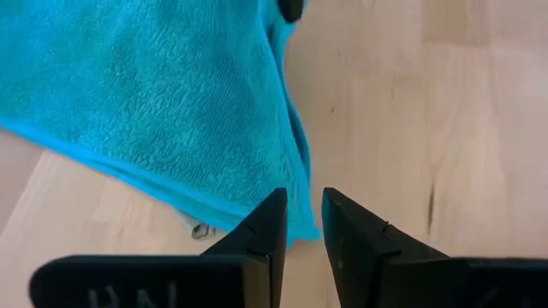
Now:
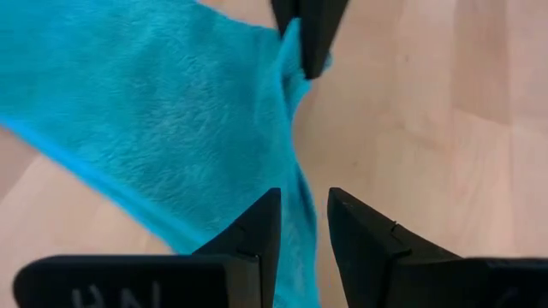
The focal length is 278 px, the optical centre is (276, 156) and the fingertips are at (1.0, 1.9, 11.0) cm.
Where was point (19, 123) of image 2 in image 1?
[20, 124]
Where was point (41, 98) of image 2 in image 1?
[35, 101]
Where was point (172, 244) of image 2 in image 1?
[176, 205]
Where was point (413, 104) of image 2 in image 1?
[385, 44]
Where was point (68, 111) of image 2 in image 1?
[62, 108]
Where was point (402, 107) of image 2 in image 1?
[373, 48]
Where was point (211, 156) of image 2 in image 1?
[195, 122]
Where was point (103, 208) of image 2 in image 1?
[108, 184]
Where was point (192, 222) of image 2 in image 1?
[188, 181]
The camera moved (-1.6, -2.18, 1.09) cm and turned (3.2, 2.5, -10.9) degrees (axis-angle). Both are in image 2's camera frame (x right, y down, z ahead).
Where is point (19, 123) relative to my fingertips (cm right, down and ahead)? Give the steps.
Same point in image 1: (20, 124)
Lens distortion: small
With the camera's turn undone = (20, 124) rotated by (-3.2, -2.5, 10.9) degrees = (9, 88)
Disparity in y = 88 - 123 = -35 px
Pixels from centre = 88 - 156 = -68 px
Depth = (focal length * move down - pixels from centre * move ahead) / disparity = (278 * (-2.18) - (-68) * 1.09) / (-35) = (-606.04 - (-74.12)) / (-35) = -531.92 / (-35) = 15.2 cm
Right of the camera ≈ -14.3 cm
Down from the camera ≈ -1.8 cm
Offset = (right, down, depth) - fingertips = (-14.3, -1.8, 15.2) - (1.0, 1.9, 11.0) = (-15.3, -3.7, 4.2) cm
If I closed now, would that point be between the fingertips? no
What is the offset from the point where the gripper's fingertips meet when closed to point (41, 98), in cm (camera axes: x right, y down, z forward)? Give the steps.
Same point in image 1: (35, 101)
Lens distortion: small
With the camera's turn undone = (35, 101) rotated by (-3.2, -2.5, 10.9) degrees = (31, 68)
Disparity in y = 68 - 98 = -30 px
Pixels from centre = 68 - 156 = -88 px
Depth = (focal length * move down - pixels from centre * move ahead) / disparity = (278 * (-2.18) - (-88) * 1.09) / (-30) = (-606.04 - (-95.92)) / (-30) = -510.12 / (-30) = 17.0 cm
Right of the camera ≈ -14.6 cm
Down from the camera ≈ -3.6 cm
Offset = (right, down, depth) - fingertips = (-14.6, -3.6, 17.0) - (1.0, 1.9, 11.0) = (-15.6, -5.5, 6.0) cm
If I closed now, would that point be between the fingertips? no
